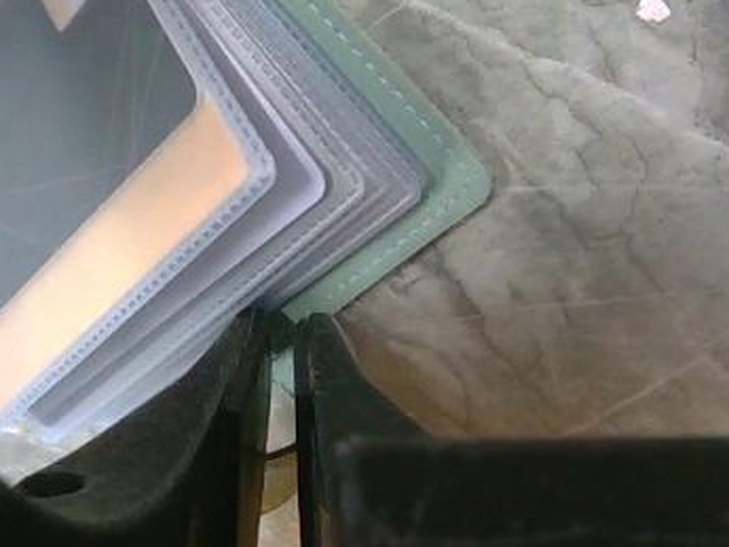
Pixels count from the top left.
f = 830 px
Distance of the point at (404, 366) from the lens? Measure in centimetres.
15.6 cm.

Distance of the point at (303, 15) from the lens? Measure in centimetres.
12.5 cm.

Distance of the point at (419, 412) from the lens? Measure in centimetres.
16.1 cm.

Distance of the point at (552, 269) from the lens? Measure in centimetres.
13.8 cm.

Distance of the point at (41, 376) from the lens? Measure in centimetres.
13.9 cm.

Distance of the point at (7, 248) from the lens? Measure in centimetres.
13.5 cm.

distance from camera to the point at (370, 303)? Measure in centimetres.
15.0 cm.

